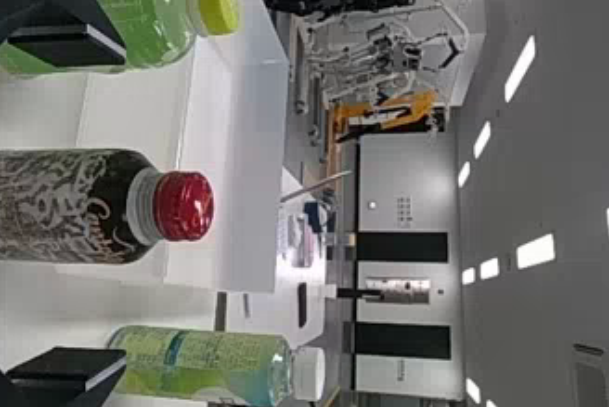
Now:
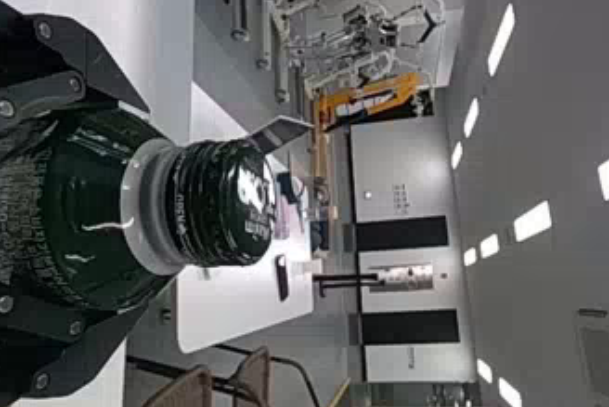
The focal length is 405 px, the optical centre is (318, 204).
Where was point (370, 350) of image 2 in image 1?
[361, 359]
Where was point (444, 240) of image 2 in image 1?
[444, 257]
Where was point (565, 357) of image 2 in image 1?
[556, 389]
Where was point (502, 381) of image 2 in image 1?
[490, 404]
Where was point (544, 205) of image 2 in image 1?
[549, 237]
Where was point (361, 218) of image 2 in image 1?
[363, 227]
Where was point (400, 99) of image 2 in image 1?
[414, 116]
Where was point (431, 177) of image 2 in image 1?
[437, 192]
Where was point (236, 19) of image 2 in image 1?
hidden
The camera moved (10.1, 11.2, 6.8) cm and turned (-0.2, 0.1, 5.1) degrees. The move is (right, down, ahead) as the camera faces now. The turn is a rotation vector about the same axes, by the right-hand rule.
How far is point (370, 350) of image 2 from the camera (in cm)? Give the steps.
In image 1: (361, 359)
Lens distortion: small
Without the rotation = (361, 359) rotated by (0.2, -0.1, -5.1) degrees = (374, 353)
Disparity in x = 374 - 370 = 4 px, too small to triangulate
Depth by eye ~ 1009.4 cm
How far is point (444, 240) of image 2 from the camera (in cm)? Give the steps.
In image 1: (444, 257)
Lens distortion: small
Without the rotation = (444, 257) rotated by (0.2, -0.1, -5.1) degrees = (447, 244)
Disparity in y = 244 - 240 = 4 px, too small to triangulate
Depth by eye ~ 973.2 cm
